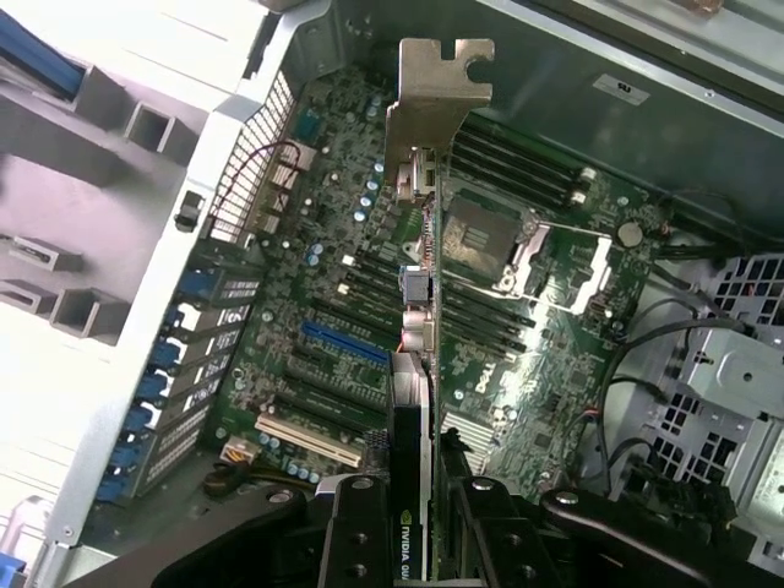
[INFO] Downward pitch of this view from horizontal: 89 degrees
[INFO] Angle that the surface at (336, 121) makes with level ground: 2 degrees
